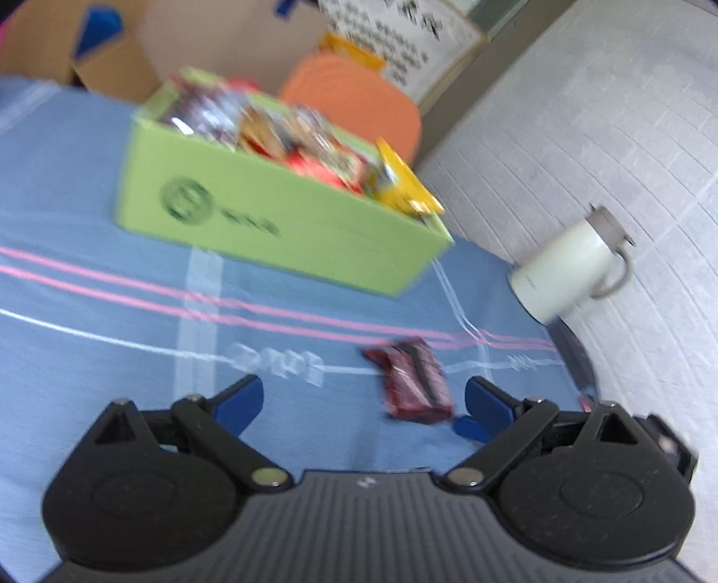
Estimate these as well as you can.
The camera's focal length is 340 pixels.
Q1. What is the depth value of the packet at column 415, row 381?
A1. 26.3 cm

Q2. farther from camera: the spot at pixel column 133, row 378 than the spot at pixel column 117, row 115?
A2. No

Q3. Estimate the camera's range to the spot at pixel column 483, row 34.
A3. 78.9 cm

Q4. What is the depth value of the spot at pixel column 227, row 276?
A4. 24.3 cm

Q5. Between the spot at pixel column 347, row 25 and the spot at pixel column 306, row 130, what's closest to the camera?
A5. The spot at pixel column 306, row 130

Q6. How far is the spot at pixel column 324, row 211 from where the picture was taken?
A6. 25.1 cm

